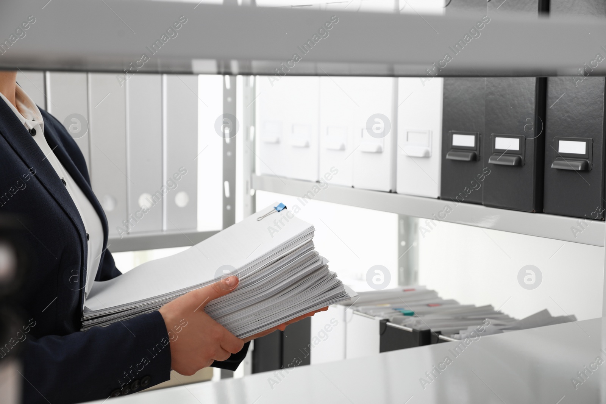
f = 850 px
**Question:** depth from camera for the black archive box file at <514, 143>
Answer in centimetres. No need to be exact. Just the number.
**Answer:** 138

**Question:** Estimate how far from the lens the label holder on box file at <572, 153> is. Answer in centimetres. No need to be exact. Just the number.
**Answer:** 131

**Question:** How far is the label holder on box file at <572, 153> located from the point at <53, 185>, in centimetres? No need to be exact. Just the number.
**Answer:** 77

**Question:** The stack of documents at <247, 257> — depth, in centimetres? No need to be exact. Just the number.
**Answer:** 104

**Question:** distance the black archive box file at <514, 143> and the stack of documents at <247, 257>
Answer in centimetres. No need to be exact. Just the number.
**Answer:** 56

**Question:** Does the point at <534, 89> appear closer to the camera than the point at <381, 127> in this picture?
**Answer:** yes

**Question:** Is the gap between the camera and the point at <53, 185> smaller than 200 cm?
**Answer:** yes

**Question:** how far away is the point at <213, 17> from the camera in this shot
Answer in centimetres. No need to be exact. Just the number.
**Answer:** 66

